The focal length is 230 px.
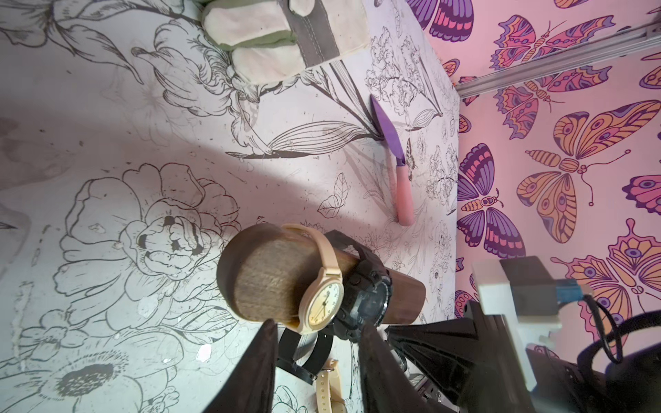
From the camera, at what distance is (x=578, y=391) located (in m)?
0.185

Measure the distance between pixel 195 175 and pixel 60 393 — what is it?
0.445 ft

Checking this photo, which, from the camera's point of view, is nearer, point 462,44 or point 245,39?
point 245,39

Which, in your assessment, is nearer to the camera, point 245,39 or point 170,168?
point 170,168

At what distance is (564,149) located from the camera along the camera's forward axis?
0.588 metres

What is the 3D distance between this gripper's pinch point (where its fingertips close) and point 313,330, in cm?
5.2

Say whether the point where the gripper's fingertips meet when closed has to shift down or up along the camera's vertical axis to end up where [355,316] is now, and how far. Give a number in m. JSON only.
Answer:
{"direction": "down", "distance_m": 0.022}

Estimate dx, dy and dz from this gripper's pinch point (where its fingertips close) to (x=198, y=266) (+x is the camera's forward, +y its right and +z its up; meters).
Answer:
(0.082, -0.093, 0.004)

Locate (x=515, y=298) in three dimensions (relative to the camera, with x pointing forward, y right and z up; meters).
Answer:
(0.167, 0.142, -0.065)

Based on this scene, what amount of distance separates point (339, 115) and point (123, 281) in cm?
26.5

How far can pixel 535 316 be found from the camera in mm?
167

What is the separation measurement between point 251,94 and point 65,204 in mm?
147

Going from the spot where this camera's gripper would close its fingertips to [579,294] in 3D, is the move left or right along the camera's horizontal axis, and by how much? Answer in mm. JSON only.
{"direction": "right", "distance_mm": 179}

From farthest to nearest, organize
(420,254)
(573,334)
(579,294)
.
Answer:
1. (573,334)
2. (420,254)
3. (579,294)

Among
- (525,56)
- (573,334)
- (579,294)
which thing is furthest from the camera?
(525,56)

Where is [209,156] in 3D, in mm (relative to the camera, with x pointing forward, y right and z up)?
(184, -87, 34)

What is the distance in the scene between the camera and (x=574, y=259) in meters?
0.555

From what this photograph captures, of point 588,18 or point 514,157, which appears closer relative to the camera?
point 588,18

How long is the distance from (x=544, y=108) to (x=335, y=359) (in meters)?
0.803

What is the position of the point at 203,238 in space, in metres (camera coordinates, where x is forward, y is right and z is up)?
(0.180, -0.090, -0.026)

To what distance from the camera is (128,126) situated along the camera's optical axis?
148mm

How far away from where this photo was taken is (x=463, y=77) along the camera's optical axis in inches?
28.25

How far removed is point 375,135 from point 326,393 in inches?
12.66

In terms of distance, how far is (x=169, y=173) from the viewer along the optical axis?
0.165 meters

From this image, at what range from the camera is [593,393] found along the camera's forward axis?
18.5 cm

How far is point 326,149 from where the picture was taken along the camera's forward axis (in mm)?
282

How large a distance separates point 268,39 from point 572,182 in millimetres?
769
